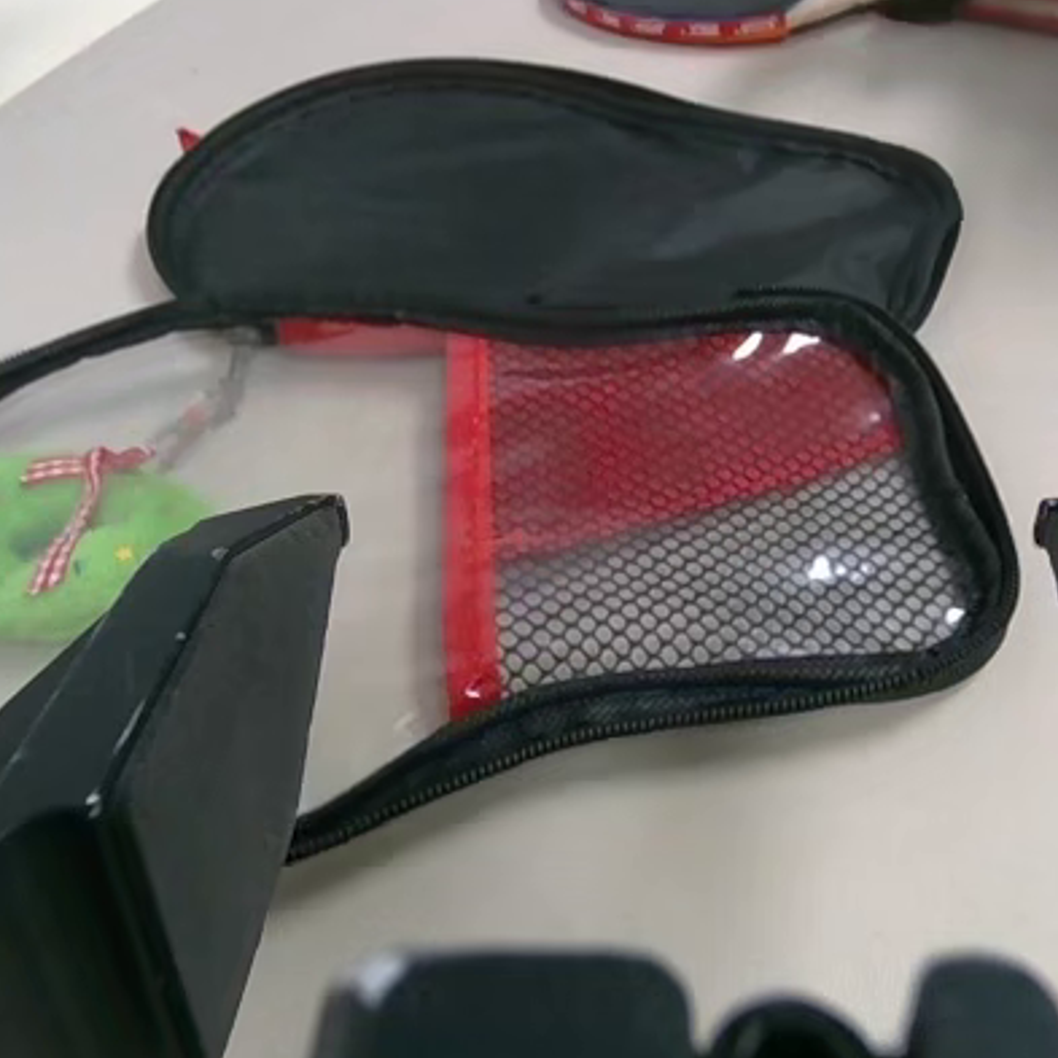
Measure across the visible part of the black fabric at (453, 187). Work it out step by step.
True span ~ 27.9 cm
Endpoints: (166, 181), (957, 199)
Span in pixels = sqrt((957 - 166)**2 + (199 - 181)**2) = 791 px
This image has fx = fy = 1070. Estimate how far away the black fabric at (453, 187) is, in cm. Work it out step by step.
Depth = focal length * true span / span in pixels = 1070 * 27.9 / 791 = 37.7 cm
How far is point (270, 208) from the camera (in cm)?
37.4
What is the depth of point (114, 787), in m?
0.06
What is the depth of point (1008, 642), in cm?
21.5
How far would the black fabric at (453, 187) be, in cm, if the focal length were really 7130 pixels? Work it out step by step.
Depth = focal length * true span / span in pixels = 7130 * 27.9 / 791 = 251.5 cm
